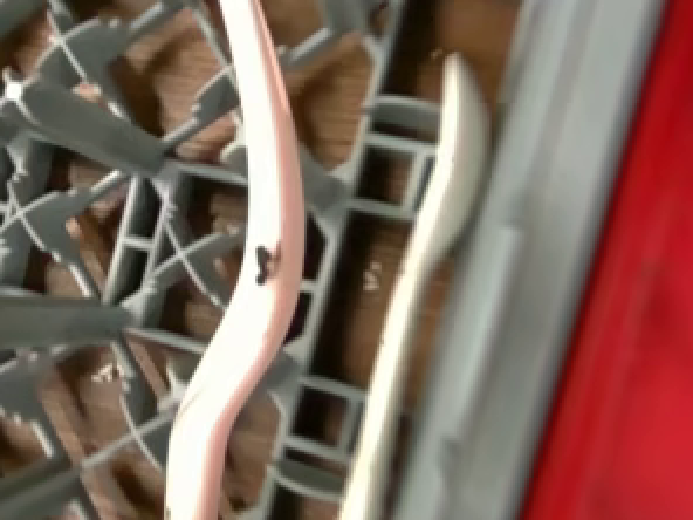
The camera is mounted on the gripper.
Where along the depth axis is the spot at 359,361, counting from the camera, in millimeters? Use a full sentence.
The distance between the lens and the spot at 359,361 is 234 millimeters.

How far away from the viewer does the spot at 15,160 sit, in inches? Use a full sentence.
The camera is separated from the spot at 15,160 by 9.2 inches.

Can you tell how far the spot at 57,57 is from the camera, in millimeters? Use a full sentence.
In this image, the depth of the spot at 57,57 is roughly 220 millimeters.

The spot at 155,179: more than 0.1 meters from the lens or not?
Yes

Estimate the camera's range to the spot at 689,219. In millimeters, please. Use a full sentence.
The range from the camera to the spot at 689,219 is 227 millimeters.

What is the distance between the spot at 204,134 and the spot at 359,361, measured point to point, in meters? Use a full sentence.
distance from the spot at 204,134 to the spot at 359,361 is roughly 0.084 meters

